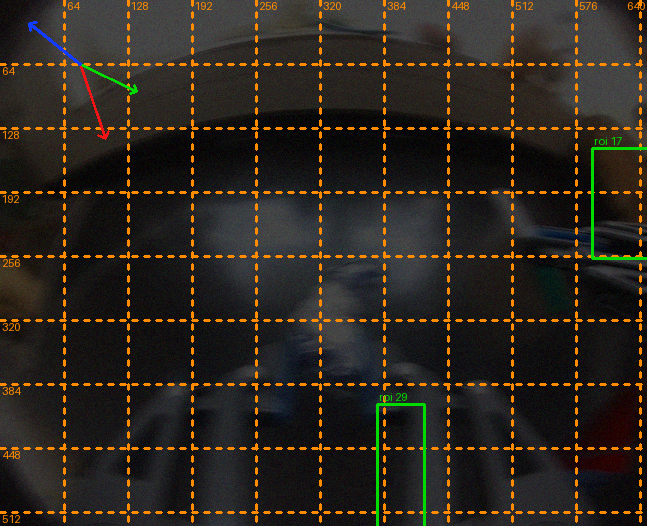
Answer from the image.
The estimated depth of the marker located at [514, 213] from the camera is 5.0 inches.
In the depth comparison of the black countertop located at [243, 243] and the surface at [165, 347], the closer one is the surface at [165, 347].
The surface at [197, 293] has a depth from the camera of 8.7 inches.
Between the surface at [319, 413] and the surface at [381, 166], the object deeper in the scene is the surface at [381, 166].
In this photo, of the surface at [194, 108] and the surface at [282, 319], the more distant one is the surface at [194, 108].
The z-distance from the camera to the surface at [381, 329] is 8.1 inches.
